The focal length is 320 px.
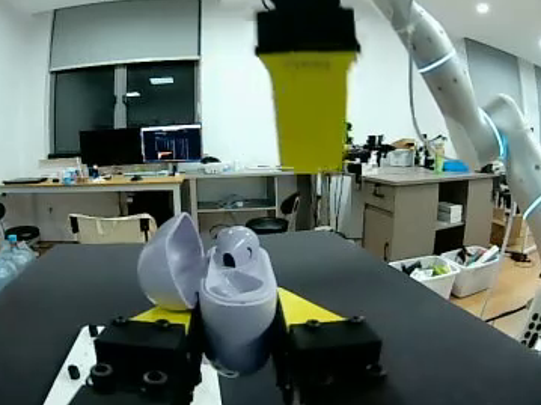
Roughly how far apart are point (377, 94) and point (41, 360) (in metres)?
3.202

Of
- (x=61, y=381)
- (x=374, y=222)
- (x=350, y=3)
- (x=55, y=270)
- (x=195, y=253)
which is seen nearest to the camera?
(x=195, y=253)

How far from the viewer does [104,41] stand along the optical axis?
95.00 inches

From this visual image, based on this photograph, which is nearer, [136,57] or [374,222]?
[374,222]

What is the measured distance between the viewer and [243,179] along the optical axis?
266.0cm

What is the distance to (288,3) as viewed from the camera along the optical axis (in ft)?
0.326

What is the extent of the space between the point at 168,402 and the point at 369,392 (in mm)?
49

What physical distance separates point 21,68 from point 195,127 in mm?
1868

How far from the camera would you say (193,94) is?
2.742 meters

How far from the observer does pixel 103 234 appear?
1332 mm

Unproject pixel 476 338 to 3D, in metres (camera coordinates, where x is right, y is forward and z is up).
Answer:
(0.247, 0.293, -0.164)

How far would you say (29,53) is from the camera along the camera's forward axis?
2.191m

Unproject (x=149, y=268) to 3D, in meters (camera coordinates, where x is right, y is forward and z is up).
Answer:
(-0.038, 0.095, -0.022)

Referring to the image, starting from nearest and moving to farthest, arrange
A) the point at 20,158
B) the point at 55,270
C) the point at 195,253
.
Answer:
the point at 195,253 → the point at 55,270 → the point at 20,158

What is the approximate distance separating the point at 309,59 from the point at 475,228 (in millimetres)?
2328

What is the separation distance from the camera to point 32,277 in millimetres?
434

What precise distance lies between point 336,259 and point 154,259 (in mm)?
519

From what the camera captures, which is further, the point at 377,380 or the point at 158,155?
the point at 158,155

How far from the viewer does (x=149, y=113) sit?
105.75 inches

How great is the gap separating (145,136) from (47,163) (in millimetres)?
1087

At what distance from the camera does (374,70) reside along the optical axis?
285.2 centimetres

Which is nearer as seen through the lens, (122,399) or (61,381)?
(122,399)

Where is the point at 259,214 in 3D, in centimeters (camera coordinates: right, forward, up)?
(-8.6, 262.9, -10.0)
